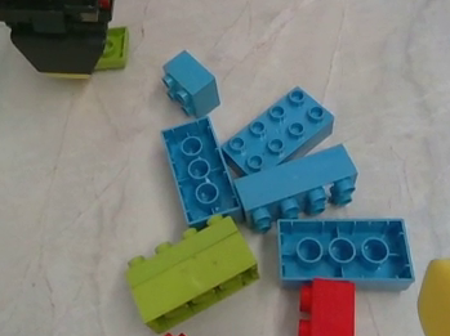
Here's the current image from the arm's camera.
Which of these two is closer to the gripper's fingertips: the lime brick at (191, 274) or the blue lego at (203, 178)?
the lime brick
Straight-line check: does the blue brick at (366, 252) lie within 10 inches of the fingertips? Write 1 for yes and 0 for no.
1
